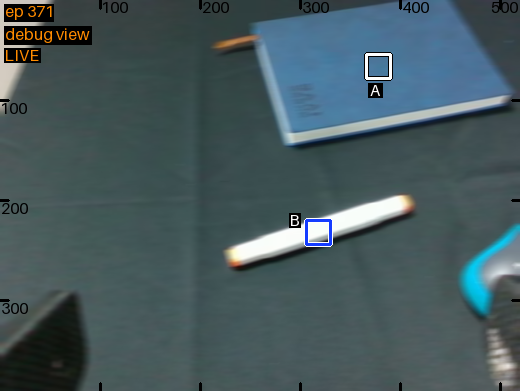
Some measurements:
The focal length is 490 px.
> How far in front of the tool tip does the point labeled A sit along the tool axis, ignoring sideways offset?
0.376 m.
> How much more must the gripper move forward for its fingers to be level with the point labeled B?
0.233 m.
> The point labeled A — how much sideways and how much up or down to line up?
Right: 0.106 m / up: 0.006 m.
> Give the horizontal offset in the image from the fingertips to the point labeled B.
Right: 0.040 m.
